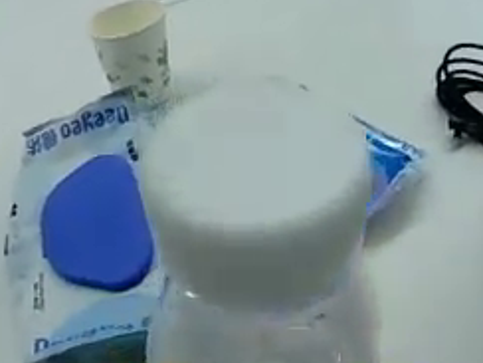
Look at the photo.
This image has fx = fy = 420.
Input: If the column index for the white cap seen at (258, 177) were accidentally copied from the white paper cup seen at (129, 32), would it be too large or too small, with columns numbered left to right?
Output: too small
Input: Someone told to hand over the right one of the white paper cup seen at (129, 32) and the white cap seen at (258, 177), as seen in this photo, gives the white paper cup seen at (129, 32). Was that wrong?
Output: yes
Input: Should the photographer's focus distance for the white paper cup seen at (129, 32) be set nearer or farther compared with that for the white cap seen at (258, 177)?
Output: farther
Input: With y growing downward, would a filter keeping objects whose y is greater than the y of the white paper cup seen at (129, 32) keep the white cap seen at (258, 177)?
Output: yes
